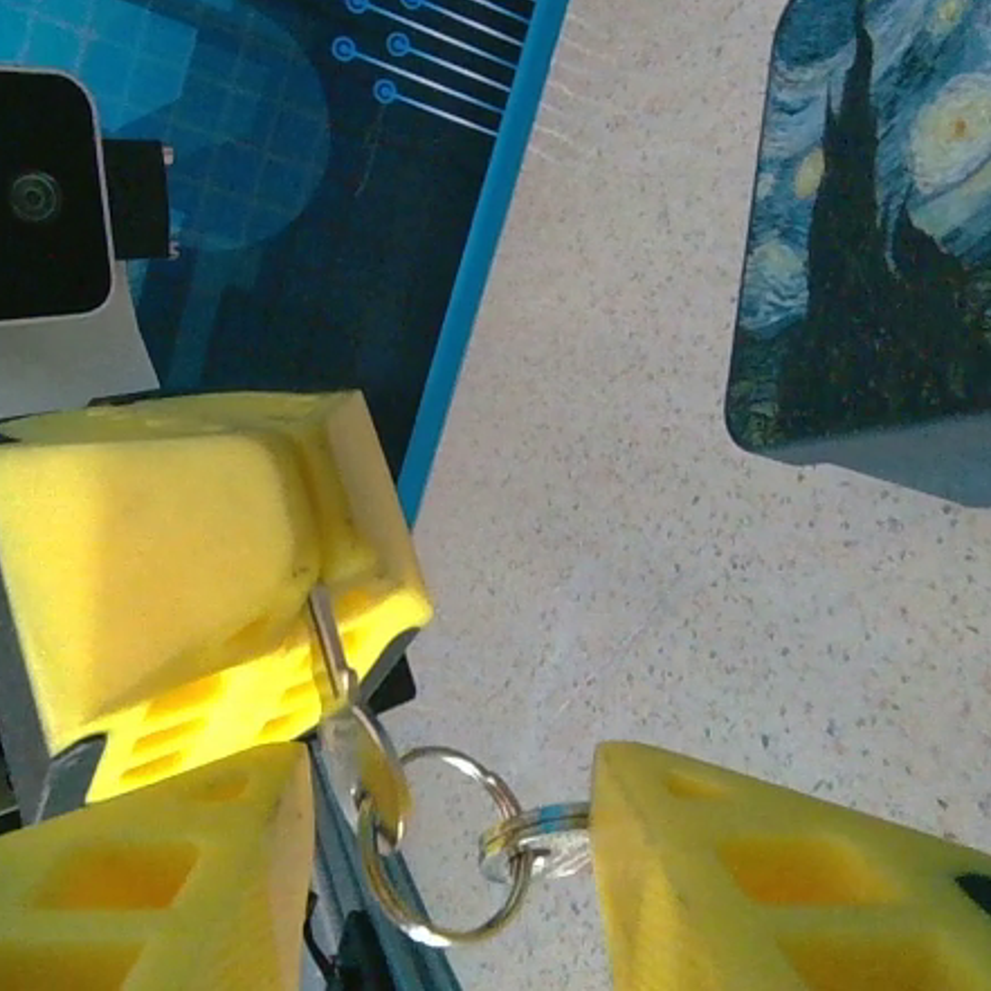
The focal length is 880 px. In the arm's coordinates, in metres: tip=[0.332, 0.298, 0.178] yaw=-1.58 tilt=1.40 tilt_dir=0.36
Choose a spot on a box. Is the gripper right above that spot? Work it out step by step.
Box: pixel (940, 207)
Going straight down, the gripper lands: right of the picture
Offset right in the picture ≈ 0.037 m, ignoring height (the point only appears left of the landing spot because of the viewpoint)
Offset up in the picture ≈ 0.112 m
Picture right, in the arm's axes = (cos(yaw), sin(yaw)) = (cos(-1.58), sin(-1.58)) = (-0.009, -1.000)
Picture up, in the arm's axes = (-sin(yaw), cos(yaw)) = (1.000, -0.009)
Move = offset right * picture right + offset up * picture up = 0.037 * (-0.009, -1.000) + 0.112 * (1.000, -0.009) = (0.112, -0.038) m
Target = tip + move = (0.332, 0.298) + (0.112, -0.038) = (0.444, 0.260) m
Distance to move = sqrt(0.112^2 + (-0.038)^2) = 0.118 m
Lined up (within 0.02 m)? 0.118 >= 0.02, so no
